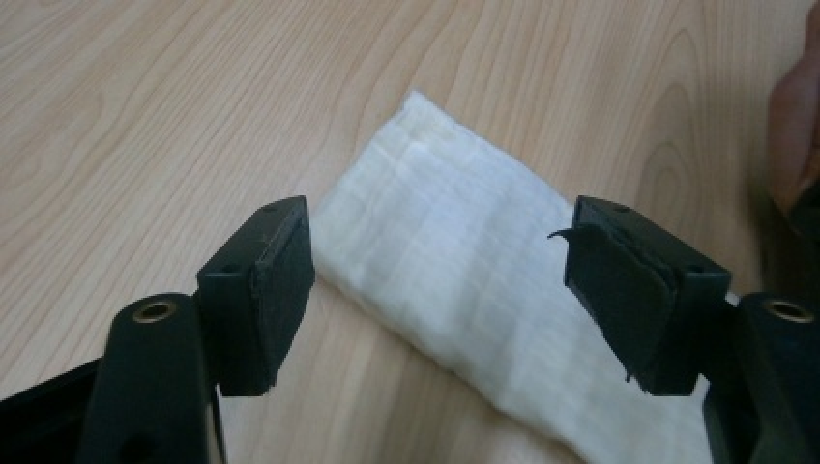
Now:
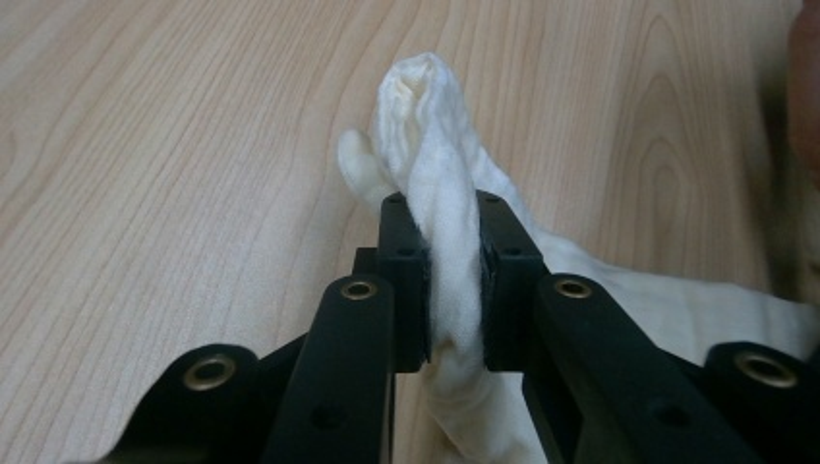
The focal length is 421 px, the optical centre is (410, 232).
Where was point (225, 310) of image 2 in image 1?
hidden
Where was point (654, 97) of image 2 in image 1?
[667, 105]
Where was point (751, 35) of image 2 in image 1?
[775, 53]
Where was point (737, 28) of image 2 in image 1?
[762, 45]
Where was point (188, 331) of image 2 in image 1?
hidden
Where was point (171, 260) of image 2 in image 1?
[217, 208]
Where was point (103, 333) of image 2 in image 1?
[157, 261]
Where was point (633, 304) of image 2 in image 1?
hidden
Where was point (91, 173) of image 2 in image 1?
[159, 131]
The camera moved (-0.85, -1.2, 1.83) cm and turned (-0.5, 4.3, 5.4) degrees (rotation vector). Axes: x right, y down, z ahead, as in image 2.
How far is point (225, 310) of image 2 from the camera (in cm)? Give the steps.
In image 1: hidden, so can't triangulate
Depth ~ 13.0 cm
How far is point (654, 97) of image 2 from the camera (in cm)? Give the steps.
In image 1: (667, 105)
Lens distortion: small
With the camera's turn undone = (667, 105) rotated by (0.5, -4.3, -5.4) degrees = (614, 85)
Parallax in x = 614 - 654 = -40 px
Pixels from centre = 614 - 410 = 204 px
Depth = (focal length * move right - pixels from centre * move ahead) / parallax = (421 * (-0.85) - 204 * 1.83) / (-40) = (-357.85 - 373.32) / (-40) = -731.17 / (-40) = 18.3 cm
